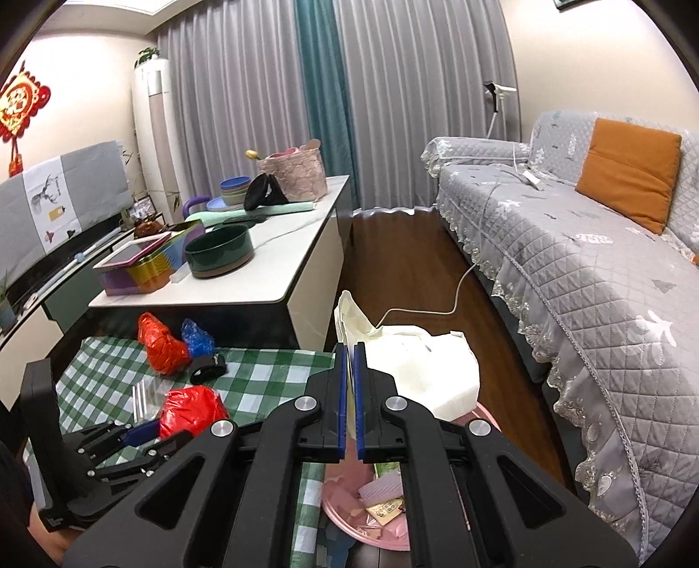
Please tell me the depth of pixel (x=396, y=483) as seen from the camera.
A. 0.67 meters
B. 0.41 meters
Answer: B
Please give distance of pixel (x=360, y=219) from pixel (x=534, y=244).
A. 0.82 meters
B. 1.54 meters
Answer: B
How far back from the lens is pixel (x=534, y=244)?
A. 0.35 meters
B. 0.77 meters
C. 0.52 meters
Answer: C
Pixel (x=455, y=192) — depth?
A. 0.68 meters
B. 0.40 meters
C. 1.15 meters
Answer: C
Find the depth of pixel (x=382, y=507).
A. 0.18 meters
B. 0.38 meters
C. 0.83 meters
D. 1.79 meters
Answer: B
